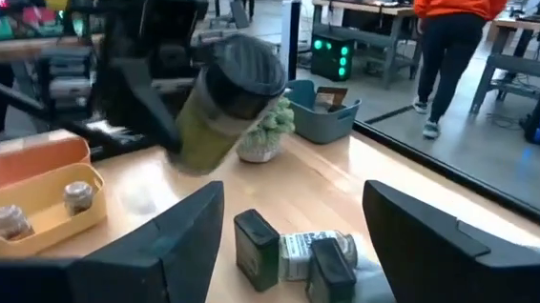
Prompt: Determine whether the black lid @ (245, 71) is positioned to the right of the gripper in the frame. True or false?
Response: False.

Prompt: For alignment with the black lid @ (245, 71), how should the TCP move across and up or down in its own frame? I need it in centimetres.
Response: Left 2.3 cm, up 3.3 cm.

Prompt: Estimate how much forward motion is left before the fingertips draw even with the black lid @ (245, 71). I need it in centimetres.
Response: Approximately 7.7 cm.

